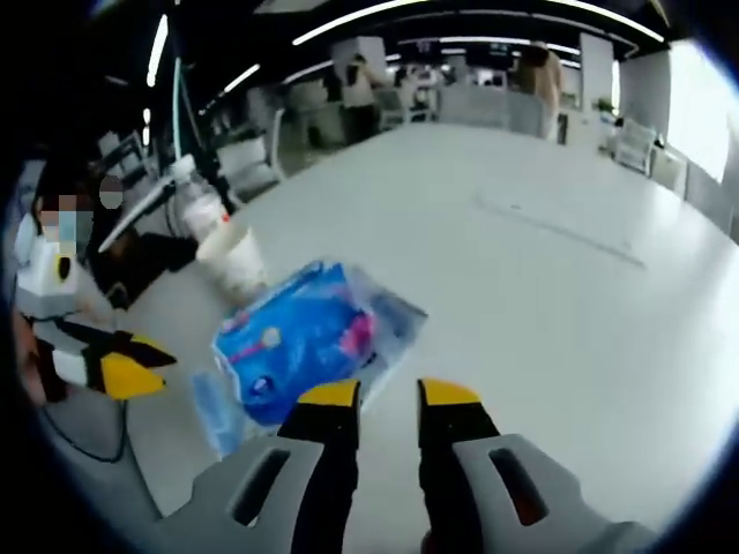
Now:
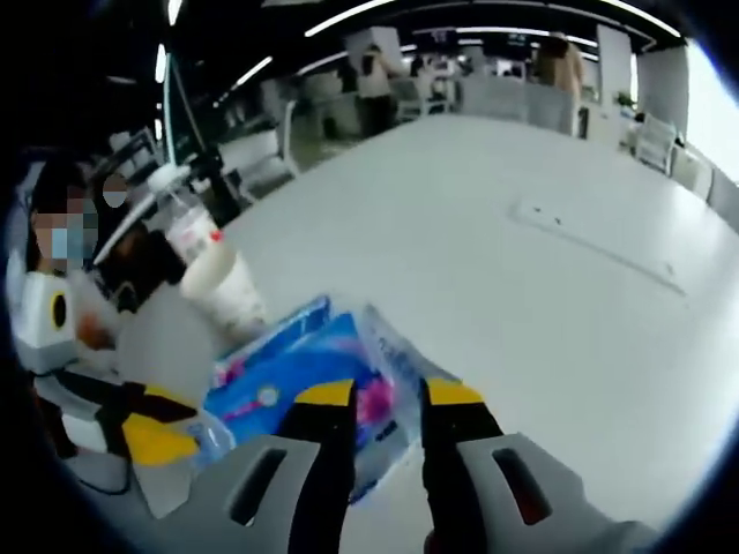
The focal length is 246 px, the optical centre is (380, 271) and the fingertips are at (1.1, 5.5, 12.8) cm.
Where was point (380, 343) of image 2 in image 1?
[363, 290]
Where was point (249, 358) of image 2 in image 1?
[253, 311]
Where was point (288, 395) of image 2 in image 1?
[288, 335]
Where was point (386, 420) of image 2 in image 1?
[368, 351]
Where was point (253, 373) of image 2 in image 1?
[257, 320]
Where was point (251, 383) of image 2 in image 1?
[255, 328]
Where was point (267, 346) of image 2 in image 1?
[269, 302]
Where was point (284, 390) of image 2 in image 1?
[285, 332]
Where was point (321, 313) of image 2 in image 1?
[316, 273]
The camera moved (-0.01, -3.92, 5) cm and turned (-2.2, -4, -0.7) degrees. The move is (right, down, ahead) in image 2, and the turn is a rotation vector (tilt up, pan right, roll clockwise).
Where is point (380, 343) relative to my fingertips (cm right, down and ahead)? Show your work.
In image 1: (363, 290)
Lens distortion: small
Without the rotation = (363, 290) rotated by (2.2, 4, 0.7) degrees = (380, 280)
Disparity in y = 280 - 343 = -63 px
Pixels from centre = 280 - 271 = 9 px
Depth = (focal length * move down - pixels from centre * move ahead) / disparity = (246 * (-3.92) - 9 * 5) / (-63) = (-964.32 - 45) / (-63) = -1009.32 / (-63) = 16.0 cm
Right of the camera: about 0.0 cm
Down from the camera: about 4.9 cm
Offset = (right, down, depth) - fingertips = (0.0, 4.9, 16.0) - (1.1, 5.5, 12.8) = (-1.1, -0.6, 3.2) cm
If I closed now, would that point be between the fingertips? no
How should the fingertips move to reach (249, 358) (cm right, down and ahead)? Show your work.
In image 1: (253, 311)
Lens distortion: too large to triangulate
Estimated depth: about 16.7 cm
Right of the camera: about -10.4 cm
Down from the camera: about 7.0 cm
Offset = (right, down, depth) - fingertips = (-10.4, 7.0, 16.7) - (1.1, 5.5, 12.8) = (-11.5, 1.5, 3.9) cm
If I closed now, would that point be between the fingertips? no
